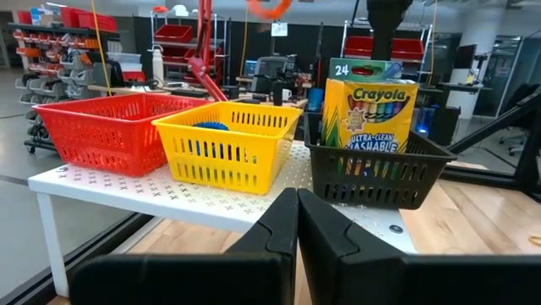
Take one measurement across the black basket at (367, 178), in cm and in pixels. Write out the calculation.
Physical span ≈ 9.7 cm
Edge pixels: (310, 155), (436, 179)
Span in the image = √((436 - 310)² + (179 - 155)²) = 128 px
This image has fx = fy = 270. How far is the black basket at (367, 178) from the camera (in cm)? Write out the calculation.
Distance from the camera = focal length · physical span / span in the image = 270 · 9.7 / 128 = 20.5 cm
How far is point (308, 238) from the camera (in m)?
0.084
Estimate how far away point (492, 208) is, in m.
0.551
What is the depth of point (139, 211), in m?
0.221
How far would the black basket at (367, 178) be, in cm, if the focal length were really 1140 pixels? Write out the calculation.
Distance from the camera = focal length · physical span / span in the image = 1140 · 9.7 / 128 = 86.4 cm
